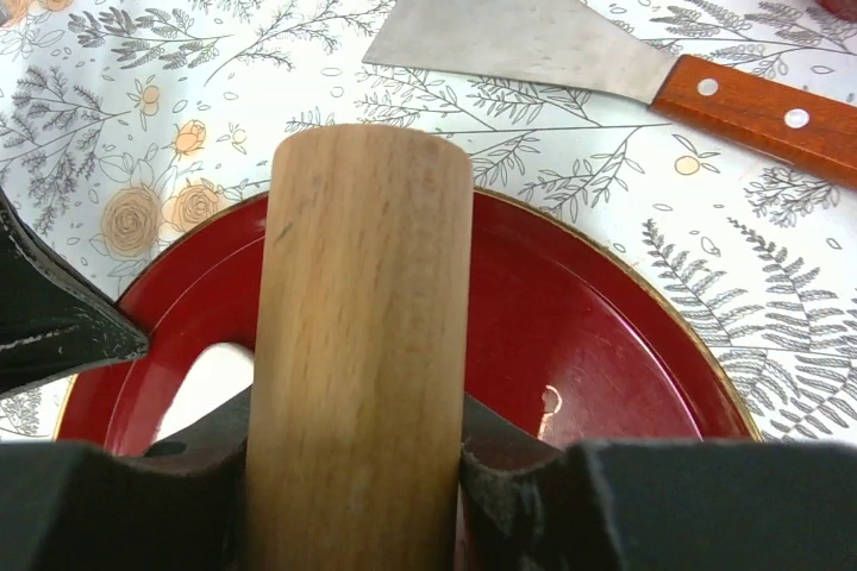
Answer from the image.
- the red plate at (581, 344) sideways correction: Right: 91mm
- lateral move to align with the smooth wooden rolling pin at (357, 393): Right: 1mm
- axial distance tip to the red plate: 35mm
